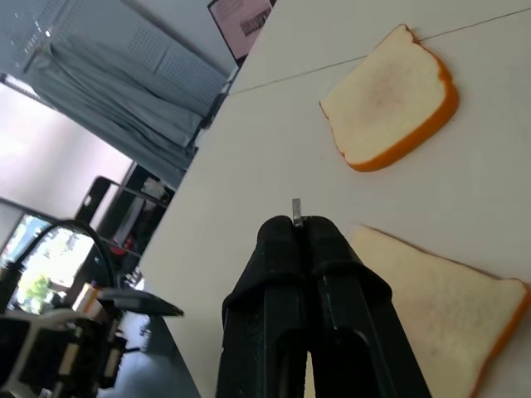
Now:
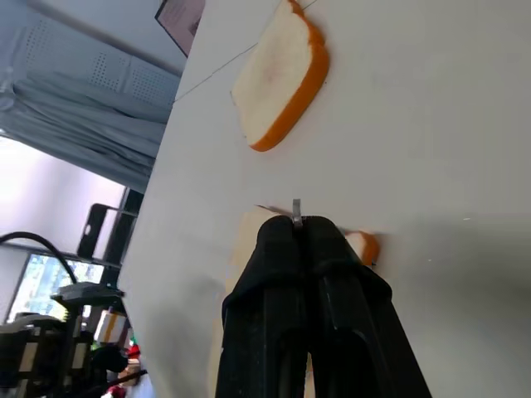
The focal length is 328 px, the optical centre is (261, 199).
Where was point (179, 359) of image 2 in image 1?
hidden
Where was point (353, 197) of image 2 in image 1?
[490, 242]
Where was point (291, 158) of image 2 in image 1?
[400, 186]
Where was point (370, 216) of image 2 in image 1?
[514, 266]
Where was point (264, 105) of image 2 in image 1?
[372, 127]
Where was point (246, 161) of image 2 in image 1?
[332, 176]
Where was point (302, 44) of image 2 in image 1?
[428, 77]
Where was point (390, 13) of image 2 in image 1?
out of view
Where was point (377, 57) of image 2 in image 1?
[526, 109]
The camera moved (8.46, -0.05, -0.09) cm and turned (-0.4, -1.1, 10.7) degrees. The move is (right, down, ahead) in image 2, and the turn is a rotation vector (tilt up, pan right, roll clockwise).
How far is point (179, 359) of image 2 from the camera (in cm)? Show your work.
In image 1: hidden, so can't triangulate
Depth ≈ 31.9 cm
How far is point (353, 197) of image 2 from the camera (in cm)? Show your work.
In image 1: (490, 242)
Lens distortion: small
With the camera's turn undone = (490, 242) rotated by (0.4, 1.1, -10.7) degrees = (503, 196)
Disparity in x = 503 - 353 = 150 px
Pixels from centre = 503 - 261 = 242 px
Depth = (focal length · move right - pixels from centre · move ahead) / disparity = (328 · 8.46 - 242 · (-0.09)) / 150 = (2774.88 - (-21.78)) / 150 = 2796.66 / 150 = 18.6 cm
